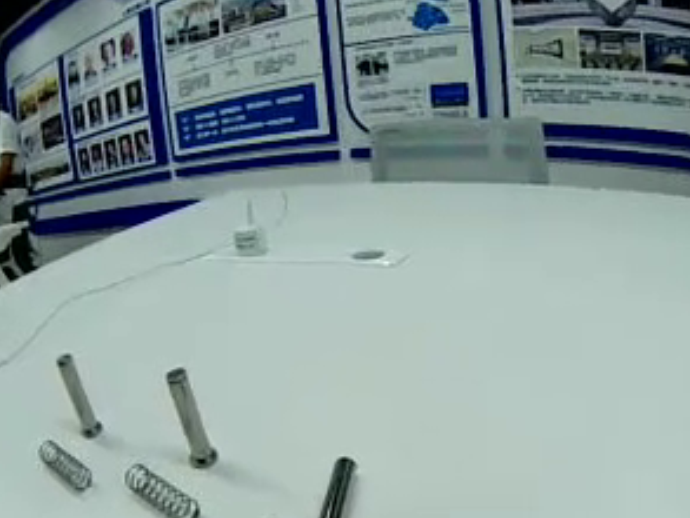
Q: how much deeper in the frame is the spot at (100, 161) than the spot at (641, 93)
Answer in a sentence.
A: The depth offset of the spot at (100, 161) relative to the spot at (641, 93) is 5.5 ft.
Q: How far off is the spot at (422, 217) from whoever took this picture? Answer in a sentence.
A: Relative to the camera, the spot at (422, 217) sits at a depth of 2.6 ft.
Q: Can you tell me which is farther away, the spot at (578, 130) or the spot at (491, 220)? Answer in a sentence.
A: Of the spot at (578, 130) and the spot at (491, 220), the one sitting further away is the spot at (578, 130).
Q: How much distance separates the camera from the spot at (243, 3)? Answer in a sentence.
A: The z-distance from the camera to the spot at (243, 3) is 8.1 ft.
